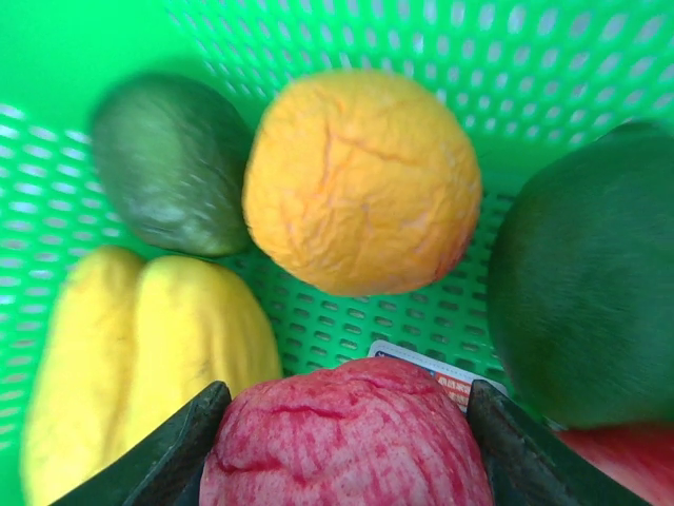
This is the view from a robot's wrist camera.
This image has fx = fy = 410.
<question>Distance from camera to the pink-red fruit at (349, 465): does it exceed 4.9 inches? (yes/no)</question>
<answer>No</answer>
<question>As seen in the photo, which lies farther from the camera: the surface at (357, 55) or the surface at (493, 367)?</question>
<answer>surface at (493, 367)</answer>
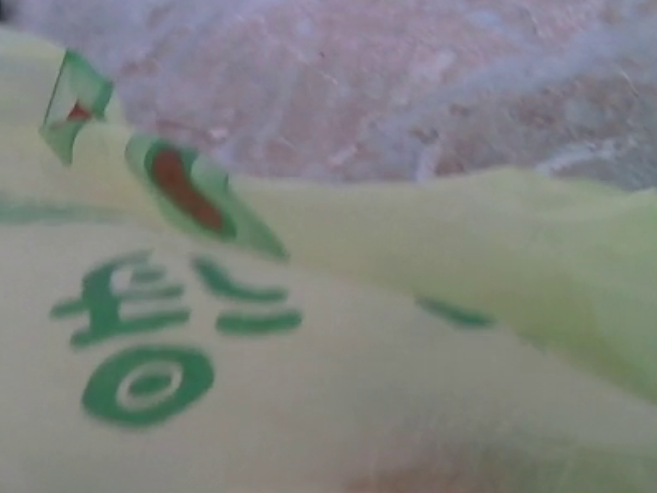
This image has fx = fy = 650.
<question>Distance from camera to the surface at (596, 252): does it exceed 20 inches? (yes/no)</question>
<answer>No</answer>
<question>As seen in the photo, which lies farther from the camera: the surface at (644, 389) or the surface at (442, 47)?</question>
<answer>surface at (442, 47)</answer>
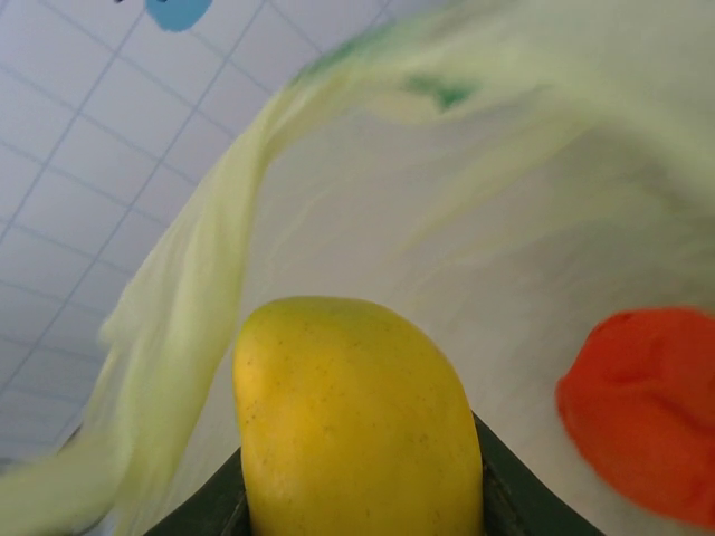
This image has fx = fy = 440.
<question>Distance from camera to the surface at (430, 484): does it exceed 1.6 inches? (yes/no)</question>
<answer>Yes</answer>
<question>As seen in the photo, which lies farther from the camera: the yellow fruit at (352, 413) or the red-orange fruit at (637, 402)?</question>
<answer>red-orange fruit</answer>
